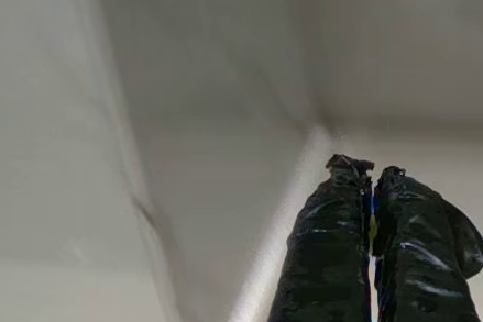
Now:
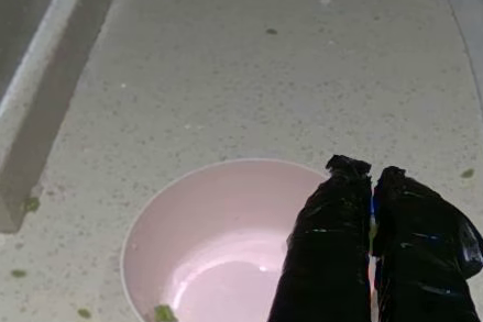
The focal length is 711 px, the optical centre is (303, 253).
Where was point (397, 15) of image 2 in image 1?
out of view
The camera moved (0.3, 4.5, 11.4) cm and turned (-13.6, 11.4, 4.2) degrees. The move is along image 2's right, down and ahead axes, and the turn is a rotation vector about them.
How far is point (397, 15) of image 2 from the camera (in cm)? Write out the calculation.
Match in image 1: out of view, so can't triangulate
Estimated depth: about 50.4 cm
